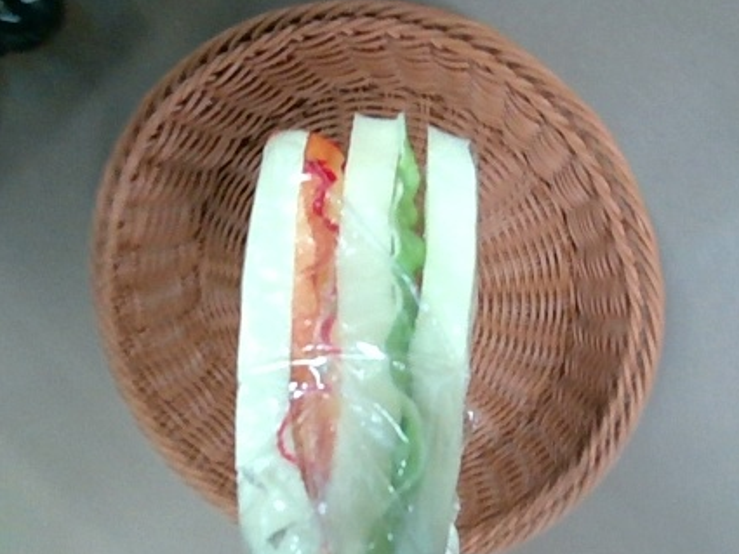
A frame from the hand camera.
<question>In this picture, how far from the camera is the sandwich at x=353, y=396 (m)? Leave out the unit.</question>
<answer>0.108</answer>
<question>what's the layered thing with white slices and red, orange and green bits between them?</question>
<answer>it looks like a sandwich in clear plastic wrap.</answer>
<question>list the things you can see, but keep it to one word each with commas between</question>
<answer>sandwich, basket, wrapper, surface</answer>
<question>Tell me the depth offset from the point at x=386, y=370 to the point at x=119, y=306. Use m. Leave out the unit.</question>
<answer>0.270</answer>
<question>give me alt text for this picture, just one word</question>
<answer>sandwich</answer>
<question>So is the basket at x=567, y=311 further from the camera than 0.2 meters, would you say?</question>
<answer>Yep.</answer>
